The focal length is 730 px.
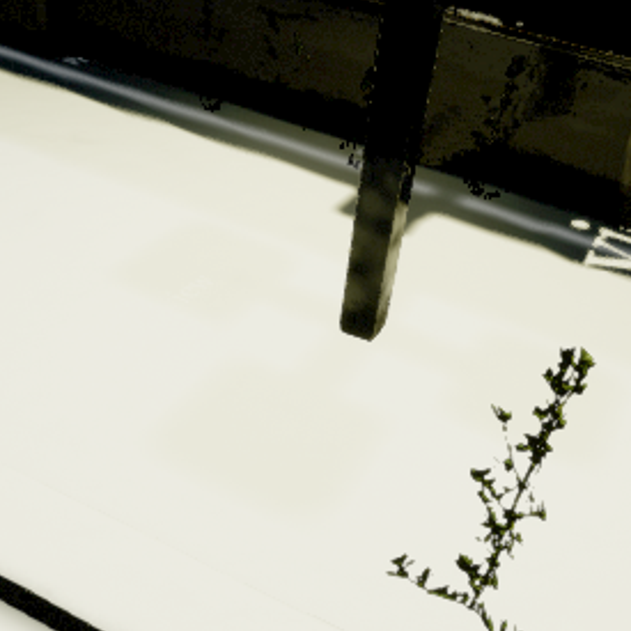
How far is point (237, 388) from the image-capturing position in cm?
318

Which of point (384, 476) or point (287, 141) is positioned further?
point (287, 141)

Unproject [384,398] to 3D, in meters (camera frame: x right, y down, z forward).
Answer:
(0.31, 0.38, 3.23)

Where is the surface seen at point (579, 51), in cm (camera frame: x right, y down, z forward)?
(158, -153, 460)

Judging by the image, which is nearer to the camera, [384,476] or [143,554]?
[143,554]

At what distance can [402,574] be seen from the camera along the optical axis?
7.03ft

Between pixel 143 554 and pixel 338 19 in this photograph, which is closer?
pixel 143 554

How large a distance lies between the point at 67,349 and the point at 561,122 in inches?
130

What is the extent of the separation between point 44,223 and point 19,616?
2355 mm

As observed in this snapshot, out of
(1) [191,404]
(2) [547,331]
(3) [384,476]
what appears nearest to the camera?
(3) [384,476]

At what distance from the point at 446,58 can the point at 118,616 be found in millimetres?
4006

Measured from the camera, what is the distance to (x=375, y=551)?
2526 mm

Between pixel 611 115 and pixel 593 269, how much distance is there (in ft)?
3.18

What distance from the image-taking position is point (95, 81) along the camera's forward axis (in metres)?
5.93

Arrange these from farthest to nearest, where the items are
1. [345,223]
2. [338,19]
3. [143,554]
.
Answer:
[338,19] → [345,223] → [143,554]

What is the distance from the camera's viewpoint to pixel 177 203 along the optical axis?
14.7 feet

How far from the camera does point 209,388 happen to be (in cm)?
317

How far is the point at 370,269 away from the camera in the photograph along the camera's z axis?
3.37 metres

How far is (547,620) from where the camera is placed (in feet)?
7.65

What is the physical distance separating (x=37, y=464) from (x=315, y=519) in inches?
41.4

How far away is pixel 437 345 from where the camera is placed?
11.8 ft

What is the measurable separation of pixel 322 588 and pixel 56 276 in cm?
218

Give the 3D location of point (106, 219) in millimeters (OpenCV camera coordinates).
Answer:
(-1147, -499, 4253)
